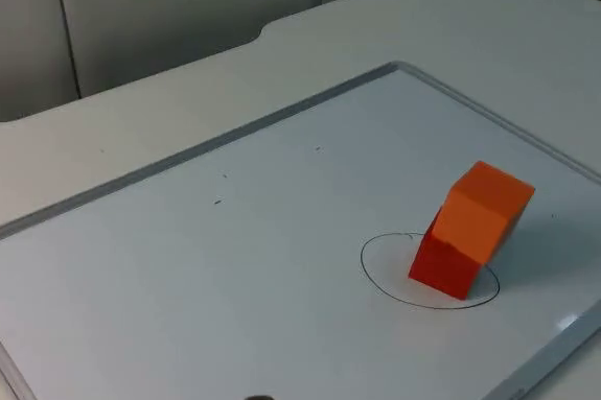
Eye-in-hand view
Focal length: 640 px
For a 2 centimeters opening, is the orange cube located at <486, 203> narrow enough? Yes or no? No
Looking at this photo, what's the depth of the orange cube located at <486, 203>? Close to 477 millimeters.
